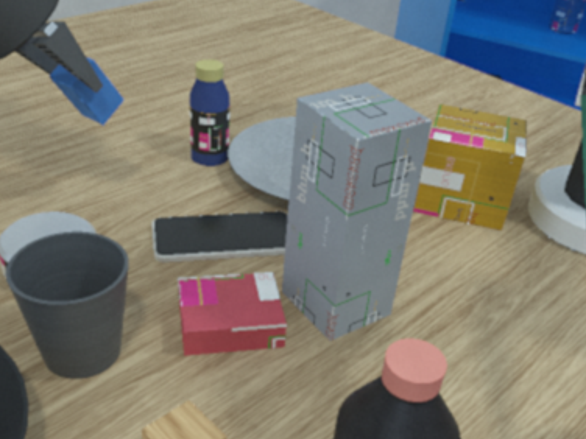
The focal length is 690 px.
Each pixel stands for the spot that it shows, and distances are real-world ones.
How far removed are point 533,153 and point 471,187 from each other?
0.219 m

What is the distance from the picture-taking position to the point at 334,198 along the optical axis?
516 mm

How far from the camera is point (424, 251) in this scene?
698 millimetres

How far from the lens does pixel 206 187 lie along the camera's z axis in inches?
30.27

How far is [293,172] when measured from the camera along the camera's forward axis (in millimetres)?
554

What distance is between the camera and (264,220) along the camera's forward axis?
0.709m

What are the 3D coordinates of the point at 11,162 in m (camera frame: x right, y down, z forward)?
(-0.317, -0.064, 0.783)

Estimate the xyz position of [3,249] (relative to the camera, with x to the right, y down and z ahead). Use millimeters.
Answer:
(-250, 26, 596)

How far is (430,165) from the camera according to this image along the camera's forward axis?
2.369 ft

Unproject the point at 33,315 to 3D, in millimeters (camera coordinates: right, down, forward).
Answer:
(-182, 67, 479)

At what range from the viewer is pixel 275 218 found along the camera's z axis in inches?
28.07

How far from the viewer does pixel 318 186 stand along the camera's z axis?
20.84 inches

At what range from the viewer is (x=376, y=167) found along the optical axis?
1.631 ft
